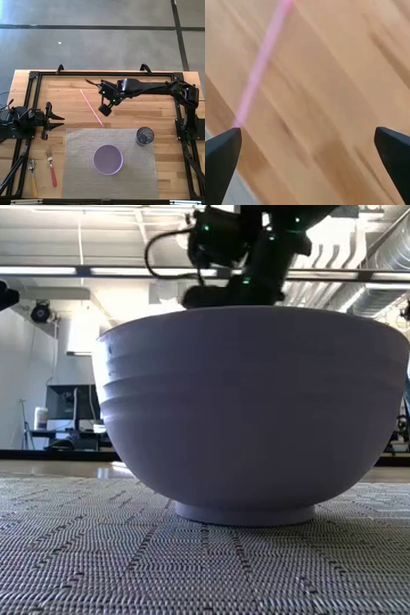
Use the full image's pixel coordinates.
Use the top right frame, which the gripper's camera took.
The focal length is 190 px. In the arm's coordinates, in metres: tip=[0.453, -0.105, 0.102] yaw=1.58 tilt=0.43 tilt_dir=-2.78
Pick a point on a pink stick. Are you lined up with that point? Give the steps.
Pink stick: pixel (259, 68)
Going straight down, the gripper lands at: (315, 123)
Offset right in the picture ≈ -0.065 m
Offset up in the picture ≈ 0.064 m
Picture right, in the arm's axes = (cos(yaw), sin(yaw)) = (cos(1.58), sin(1.58)) = (-0.009, 1.000)
Picture up, in the arm's axes = (-sin(yaw), cos(yaw)) = (-1.000, -0.009)
Move = offset right × picture right + offset up × picture up = -0.065 × (-0.009, 1.000) + 0.064 × (-1.000, -0.009) = (-0.063, -0.066) m
Goal = tip + move = (0.453, -0.105) + (-0.063, -0.066) = (0.390, -0.171) m
Length of the move = √((-0.063)² + (-0.066)²) = 0.091 m
Lined up (within 0.02 m)? 0.091 ≥ 0.02, so no
